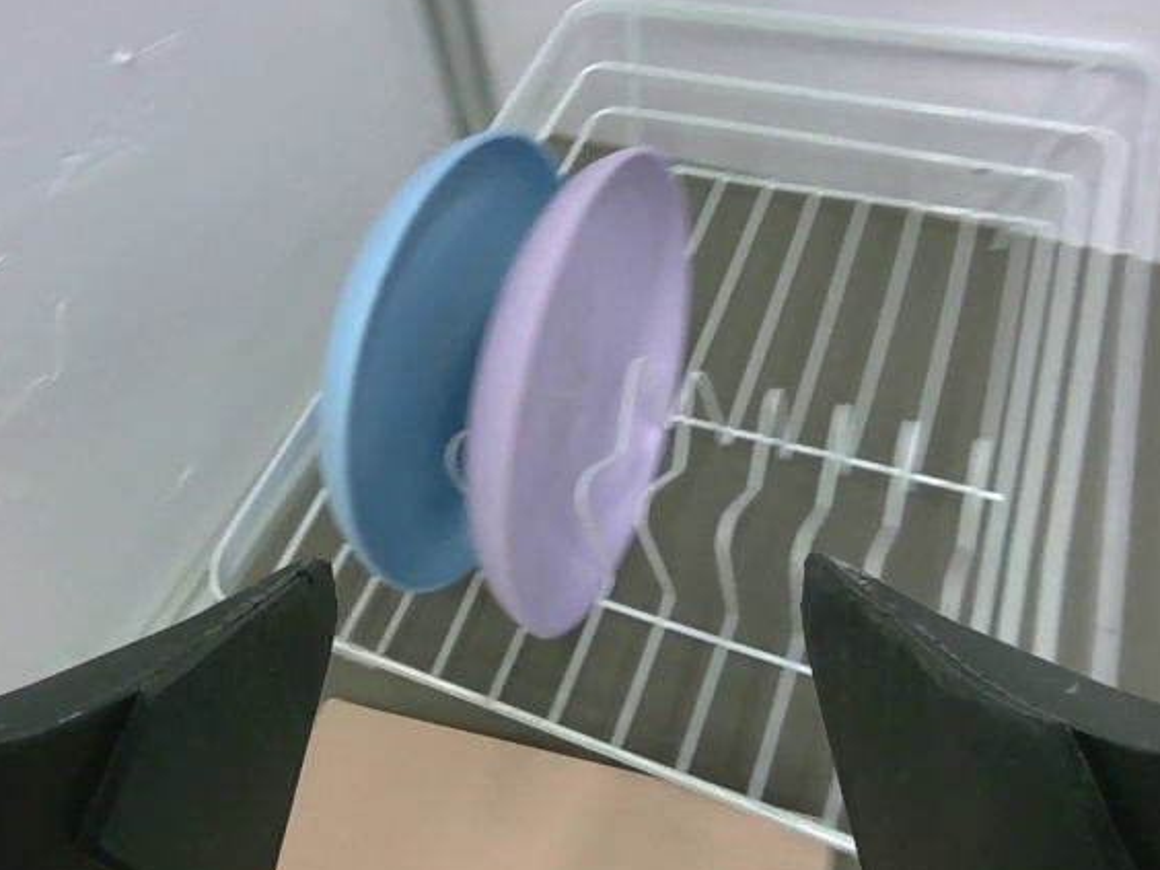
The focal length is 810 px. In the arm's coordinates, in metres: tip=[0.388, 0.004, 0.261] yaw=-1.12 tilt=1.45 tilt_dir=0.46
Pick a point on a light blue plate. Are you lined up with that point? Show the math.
Light blue plate: at (432, 264)
Going straight down, the gripper lands at: (617, 808)
Error right in the image ≈ -0.056 m
Error up in the image ≈ 0.159 m
Image right, in the arm's axes = (cos(yaw), sin(yaw)) = (cos(-1.12), sin(-1.12)) = (0.436, -0.900)
Image up, in the arm's axes = (-sin(yaw), cos(yaw)) = (0.900, 0.436)
Move = error right · image right + error up · image up = -0.056 · (0.436, -0.900) + 0.159 · (0.900, 0.436) = (0.119, 0.120) m
Goal = tip + move = (0.388, 0.004) + (0.119, 0.120) = (0.507, 0.124) m
Length of the move = √(0.119² + 0.120²) = 0.169 m
Lined up (within 0.02 m)? 0.169 ≥ 0.02, so no
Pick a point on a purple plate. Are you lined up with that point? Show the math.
Purple plate: at (583, 352)
Going straight down, the gripper lands at: (617, 808)
Error right in the image ≈ -0.004 m
Error up in the image ≈ 0.148 m
Image right, in the arm's axes = (cos(yaw), sin(yaw)) = (cos(-1.12), sin(-1.12)) = (0.436, -0.900)
Image up, in the arm's axes = (-sin(yaw), cos(yaw)) = (0.900, 0.436)
Move = error right · image right + error up · image up = -0.004 · (0.436, -0.900) + 0.148 · (0.900, 0.436) = (0.131, 0.068) m
Goal = tip + move = (0.388, 0.004) + (0.131, 0.068) = (0.519, 0.072) m
Length of the move = √(0.131² + 0.068²) = 0.148 m
Lined up (within 0.02 m)? 0.148 ≥ 0.02, so no
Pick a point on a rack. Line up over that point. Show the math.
Rack: at (912, 194)
Going straight down, the gripper lands at: (617, 808)
Error right in the image ≈ 0.193 m
Error up in the image ≈ 0.350 m
Image right, in the arm's axes = (cos(yaw), sin(yaw)) = (cos(-1.12), sin(-1.12)) = (0.436, -0.900)
Image up, in the arm's axes = (-sin(yaw), cos(yaw)) = (0.900, 0.436)
Move = error right · image right + error up · image up = 0.193 · (0.436, -0.900) + 0.350 · (0.900, 0.436) = (0.399, -0.021) m
Goal = tip + move = (0.388, 0.004) + (0.399, -0.021) = (0.787, -0.017) m
Length of the move = √(0.399² + (-0.021)²) = 0.400 m
Lined up already (within 0.02 m)? 0.400 ≥ 0.02, so no
